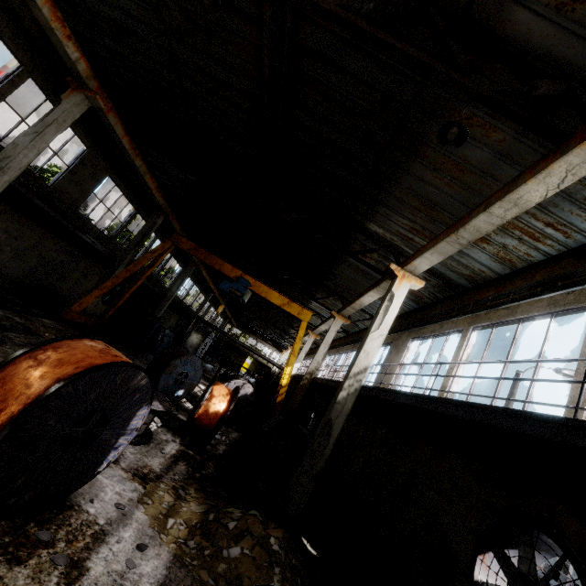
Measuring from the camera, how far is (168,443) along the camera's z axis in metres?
8.00

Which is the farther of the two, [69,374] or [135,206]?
[135,206]

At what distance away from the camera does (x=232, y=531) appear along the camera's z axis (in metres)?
5.02

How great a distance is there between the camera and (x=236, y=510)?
18.5 feet

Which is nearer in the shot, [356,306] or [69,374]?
[69,374]

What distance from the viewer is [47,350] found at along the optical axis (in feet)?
12.4

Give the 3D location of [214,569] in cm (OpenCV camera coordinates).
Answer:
(-120, 424, 449)

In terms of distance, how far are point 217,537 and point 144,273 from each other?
1502cm

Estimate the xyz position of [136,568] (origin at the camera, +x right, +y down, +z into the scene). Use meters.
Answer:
(-2.03, 3.58, 3.82)

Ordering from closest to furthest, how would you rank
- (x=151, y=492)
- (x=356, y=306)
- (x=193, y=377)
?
(x=151, y=492), (x=193, y=377), (x=356, y=306)

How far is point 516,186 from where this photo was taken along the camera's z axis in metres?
5.20

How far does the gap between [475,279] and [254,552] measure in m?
10.5

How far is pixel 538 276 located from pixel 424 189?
3.96 meters

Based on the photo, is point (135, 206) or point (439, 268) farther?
point (135, 206)

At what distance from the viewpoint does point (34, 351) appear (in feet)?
12.3

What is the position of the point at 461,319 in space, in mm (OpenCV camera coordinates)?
(6090, 941, 10562)

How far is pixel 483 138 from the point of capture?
647cm

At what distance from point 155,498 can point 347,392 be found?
506 centimetres

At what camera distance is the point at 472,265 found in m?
10.1

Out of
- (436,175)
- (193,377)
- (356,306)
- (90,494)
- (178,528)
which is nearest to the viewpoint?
(90,494)

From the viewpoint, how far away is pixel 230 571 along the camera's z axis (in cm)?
449

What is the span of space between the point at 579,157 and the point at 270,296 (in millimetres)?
13907

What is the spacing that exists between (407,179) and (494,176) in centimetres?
217
